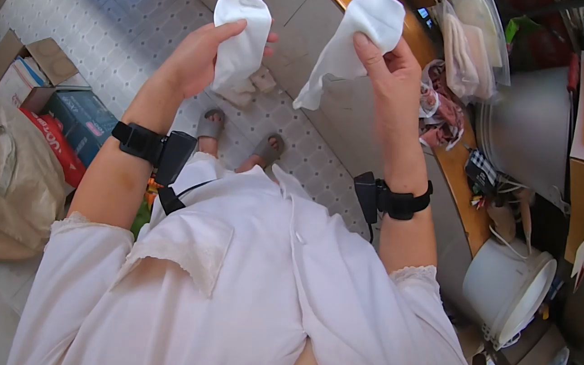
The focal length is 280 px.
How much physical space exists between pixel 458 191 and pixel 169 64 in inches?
24.90

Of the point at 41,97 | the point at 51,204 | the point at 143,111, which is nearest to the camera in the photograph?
the point at 143,111

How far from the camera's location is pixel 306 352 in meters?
0.16

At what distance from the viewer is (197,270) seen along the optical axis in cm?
18.3

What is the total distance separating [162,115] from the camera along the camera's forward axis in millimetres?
306

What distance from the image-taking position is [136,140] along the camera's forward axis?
28.2 cm

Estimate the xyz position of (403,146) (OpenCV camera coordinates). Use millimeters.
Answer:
(131, -41, 304)

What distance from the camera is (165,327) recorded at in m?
0.15

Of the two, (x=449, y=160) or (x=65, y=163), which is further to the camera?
(x=65, y=163)

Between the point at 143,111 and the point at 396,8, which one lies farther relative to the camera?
the point at 143,111

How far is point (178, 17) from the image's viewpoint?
1.10 m

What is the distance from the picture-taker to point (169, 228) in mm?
213

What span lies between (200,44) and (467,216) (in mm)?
692

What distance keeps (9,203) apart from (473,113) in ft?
3.76

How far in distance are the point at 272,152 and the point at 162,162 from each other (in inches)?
40.94

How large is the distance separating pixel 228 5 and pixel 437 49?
43.3 cm

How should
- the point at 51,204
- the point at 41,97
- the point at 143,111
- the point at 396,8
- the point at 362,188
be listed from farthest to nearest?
1. the point at 41,97
2. the point at 51,204
3. the point at 362,188
4. the point at 143,111
5. the point at 396,8

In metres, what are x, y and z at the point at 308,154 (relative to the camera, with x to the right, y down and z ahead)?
(0.088, -0.143, 1.430)

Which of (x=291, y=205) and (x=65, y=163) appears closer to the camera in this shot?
(x=291, y=205)

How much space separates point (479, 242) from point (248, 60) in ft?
2.49

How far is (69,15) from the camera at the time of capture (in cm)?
91.2

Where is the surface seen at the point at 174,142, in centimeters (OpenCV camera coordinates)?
(-14.3, -5.0, 31.6)

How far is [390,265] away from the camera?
37.0 centimetres
